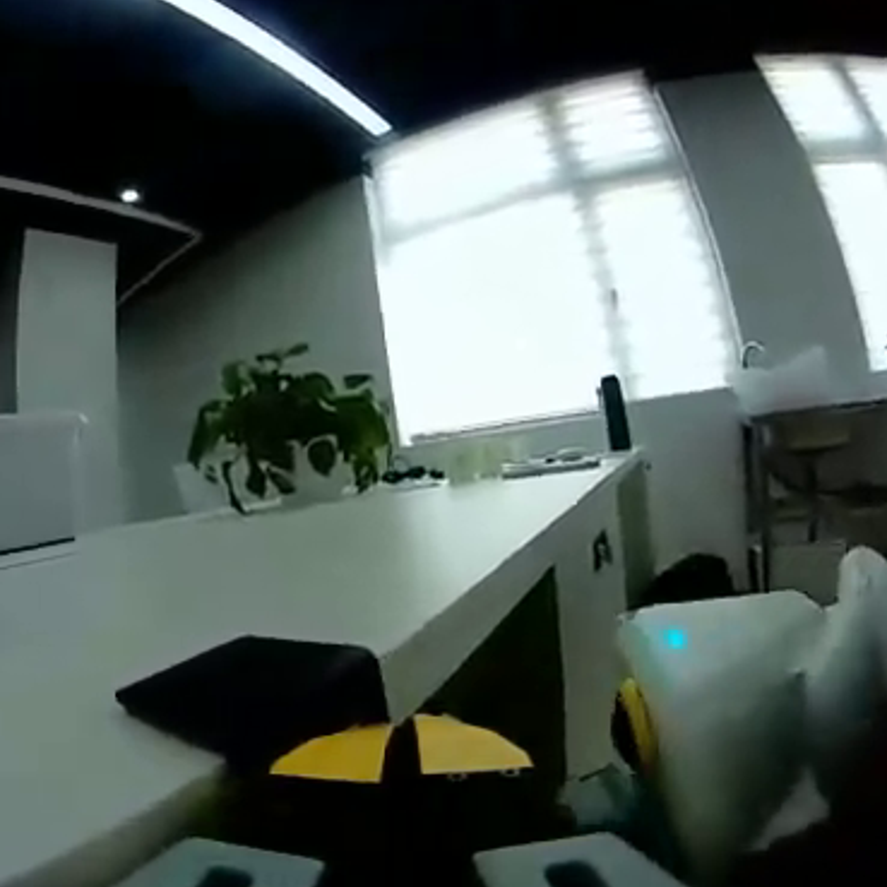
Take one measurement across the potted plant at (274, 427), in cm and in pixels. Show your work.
Actual size ≈ 40.2 cm
Opposite edges: (190, 445), (383, 406)
Size in the image = √((383 - 190)² + (445 - 406)²) = 197 px
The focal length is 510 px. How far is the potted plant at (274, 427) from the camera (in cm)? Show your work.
Depth = focal length · actual size / size in the image = 510 · 40.2 / 197 = 104.1 cm
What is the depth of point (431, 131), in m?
2.50
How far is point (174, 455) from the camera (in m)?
3.69
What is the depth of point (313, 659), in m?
0.12
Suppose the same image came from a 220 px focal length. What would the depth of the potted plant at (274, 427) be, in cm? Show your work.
Depth = focal length · actual size / size in the image = 220 · 40.2 / 197 = 44.9 cm
